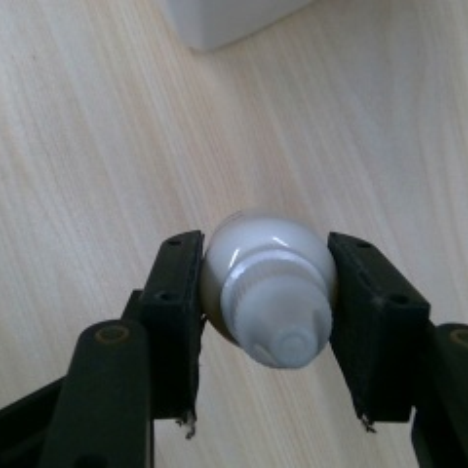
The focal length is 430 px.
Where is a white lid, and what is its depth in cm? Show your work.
Position in the image: (275, 297)
Opposite edges: (236, 266), (320, 350)
Size in the image = √((320 − 236)² + (350 − 266)²) = 119 px
True size ≈ 2.2 cm
Distance from the camera = focal length × true size / size in the image = 430 × 2.2 / 119 = 7.9 cm
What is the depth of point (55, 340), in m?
0.212
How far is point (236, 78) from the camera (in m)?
0.199
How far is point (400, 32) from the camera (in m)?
0.199
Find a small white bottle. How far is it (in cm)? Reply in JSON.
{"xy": [270, 272], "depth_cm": 8.0}
